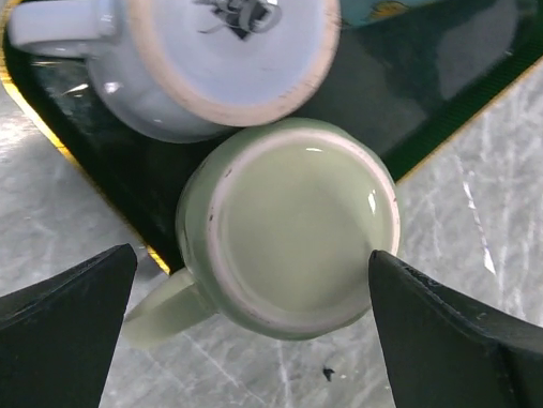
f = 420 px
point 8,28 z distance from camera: 6 in
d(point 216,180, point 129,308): 5 in
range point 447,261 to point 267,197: 9 in
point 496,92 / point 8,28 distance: 11 in
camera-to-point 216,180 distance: 5 in
